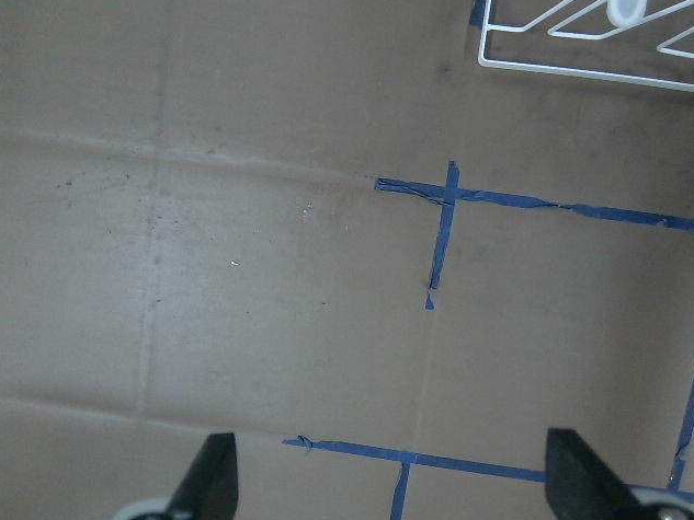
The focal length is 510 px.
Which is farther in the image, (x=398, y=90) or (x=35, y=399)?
(x=35, y=399)

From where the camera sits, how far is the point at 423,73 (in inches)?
16.43

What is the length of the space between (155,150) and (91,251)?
10.7cm

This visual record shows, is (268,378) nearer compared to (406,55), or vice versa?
(406,55)

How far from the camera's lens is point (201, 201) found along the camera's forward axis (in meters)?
0.441

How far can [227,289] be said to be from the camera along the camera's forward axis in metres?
0.450

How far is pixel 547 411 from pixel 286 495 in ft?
0.818

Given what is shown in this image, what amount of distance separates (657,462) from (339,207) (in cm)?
36.2

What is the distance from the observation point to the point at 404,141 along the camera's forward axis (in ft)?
1.395

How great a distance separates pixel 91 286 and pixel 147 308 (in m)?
0.054

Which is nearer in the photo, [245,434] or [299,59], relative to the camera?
[299,59]

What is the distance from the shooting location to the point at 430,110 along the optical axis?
421 millimetres

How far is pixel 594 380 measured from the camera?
1.452 feet

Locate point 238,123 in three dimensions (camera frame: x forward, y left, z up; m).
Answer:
(0.431, 0.092, 0.116)

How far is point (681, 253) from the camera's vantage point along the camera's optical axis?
42.5 cm

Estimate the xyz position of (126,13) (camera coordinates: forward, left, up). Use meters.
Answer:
(0.424, 0.183, 0.205)

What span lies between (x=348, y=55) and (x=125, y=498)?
1.485 feet

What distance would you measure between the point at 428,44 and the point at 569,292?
23.9cm

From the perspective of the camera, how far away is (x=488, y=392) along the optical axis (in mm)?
450

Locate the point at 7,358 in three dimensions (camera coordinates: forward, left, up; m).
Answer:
(0.471, 0.314, -0.091)

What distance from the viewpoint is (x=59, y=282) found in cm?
45.8
